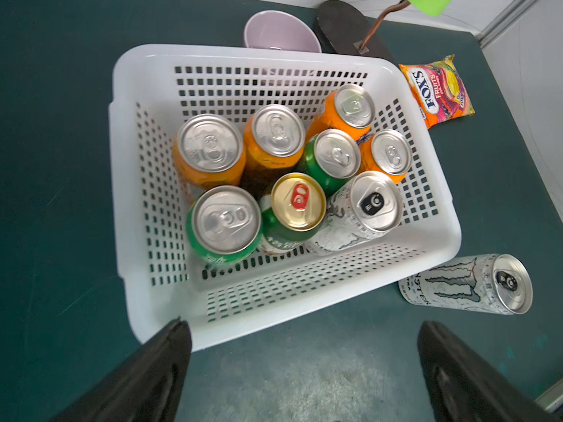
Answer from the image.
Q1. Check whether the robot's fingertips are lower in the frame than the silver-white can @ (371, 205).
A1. yes

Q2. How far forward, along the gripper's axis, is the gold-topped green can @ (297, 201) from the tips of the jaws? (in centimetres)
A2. approximately 13.9 centimetres

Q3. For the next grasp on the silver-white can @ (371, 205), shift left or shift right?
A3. right

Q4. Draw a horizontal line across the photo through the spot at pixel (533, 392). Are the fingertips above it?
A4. yes

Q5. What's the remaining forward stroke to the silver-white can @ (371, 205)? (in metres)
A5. approximately 0.127 metres

